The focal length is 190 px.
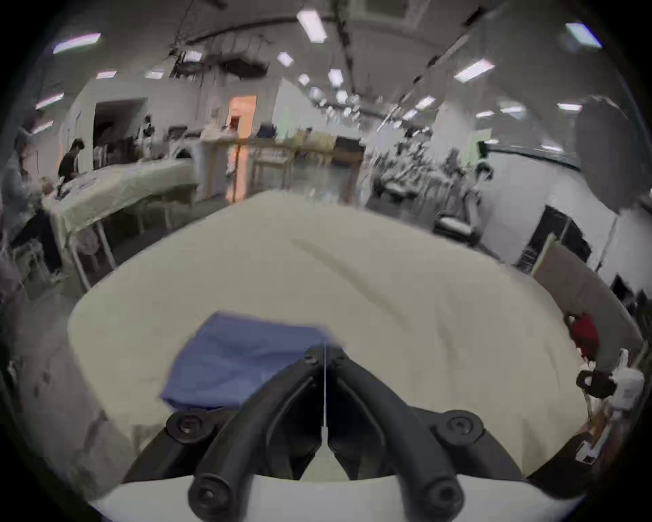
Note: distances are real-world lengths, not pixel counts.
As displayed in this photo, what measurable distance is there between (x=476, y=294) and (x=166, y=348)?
82.2cm

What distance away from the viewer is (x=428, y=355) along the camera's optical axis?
0.988 ft

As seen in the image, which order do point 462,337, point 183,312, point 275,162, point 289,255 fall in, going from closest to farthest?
point 183,312 → point 462,337 → point 289,255 → point 275,162

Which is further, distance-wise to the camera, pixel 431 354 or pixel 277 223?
pixel 277 223

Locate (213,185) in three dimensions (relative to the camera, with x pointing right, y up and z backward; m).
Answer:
(-1.328, 0.896, -1.911)

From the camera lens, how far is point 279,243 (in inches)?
21.31

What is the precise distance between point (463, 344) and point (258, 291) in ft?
1.487

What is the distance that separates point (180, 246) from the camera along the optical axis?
0.434 metres

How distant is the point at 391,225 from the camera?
910 mm

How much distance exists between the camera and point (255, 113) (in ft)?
17.068

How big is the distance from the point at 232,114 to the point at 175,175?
6.869 metres

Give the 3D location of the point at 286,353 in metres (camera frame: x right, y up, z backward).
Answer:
(-0.060, -0.137, -0.264)

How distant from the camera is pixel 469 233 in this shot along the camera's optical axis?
6.774 ft

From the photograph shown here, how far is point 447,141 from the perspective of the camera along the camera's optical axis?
410.5 centimetres

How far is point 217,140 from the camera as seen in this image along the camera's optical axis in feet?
5.117

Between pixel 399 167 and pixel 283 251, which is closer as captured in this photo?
pixel 283 251

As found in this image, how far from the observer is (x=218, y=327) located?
0.275 metres

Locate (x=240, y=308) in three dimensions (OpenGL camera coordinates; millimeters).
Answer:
(-156, -85, -321)

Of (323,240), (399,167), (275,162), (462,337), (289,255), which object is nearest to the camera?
(462,337)

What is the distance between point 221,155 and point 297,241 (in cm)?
208.0

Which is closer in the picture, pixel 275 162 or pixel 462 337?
pixel 462 337

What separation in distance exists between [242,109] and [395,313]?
804.6 centimetres

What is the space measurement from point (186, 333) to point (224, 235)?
35.6 cm
